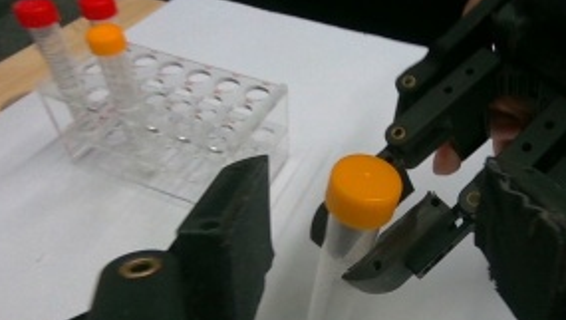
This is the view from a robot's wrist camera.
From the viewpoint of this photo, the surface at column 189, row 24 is 532 millimeters away.
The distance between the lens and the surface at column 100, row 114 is 304 millimeters.
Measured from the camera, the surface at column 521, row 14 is 151 millimeters away.
